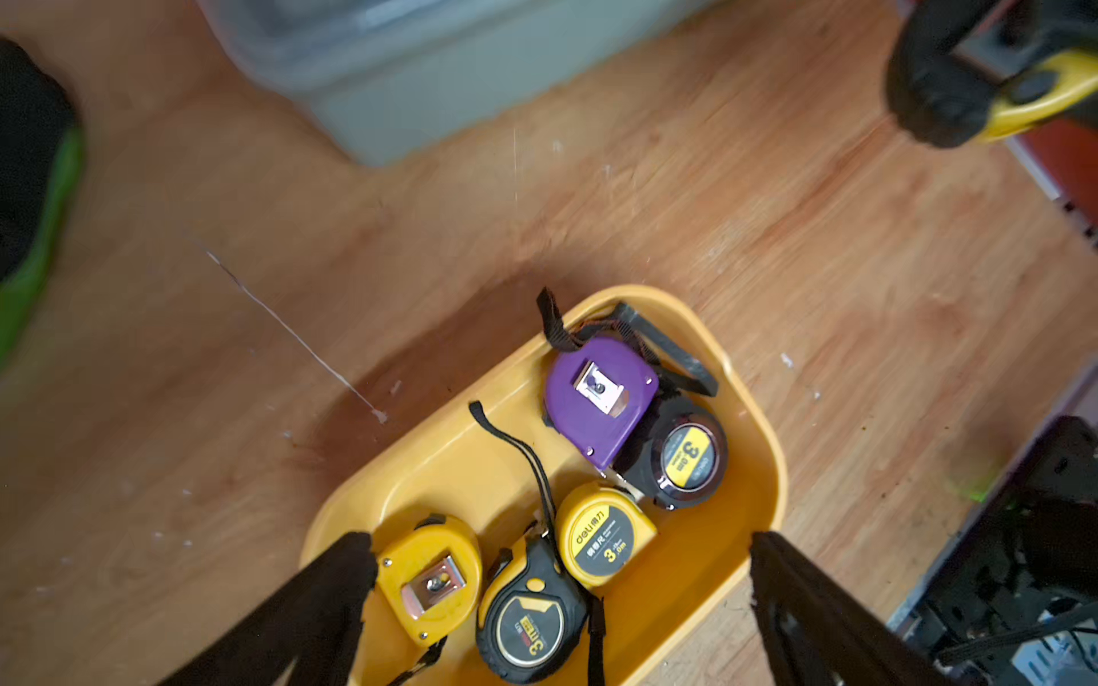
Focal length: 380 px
Q: Tell me how wide the round black tape measure at [672, 458] is.
A: 2.4 inches
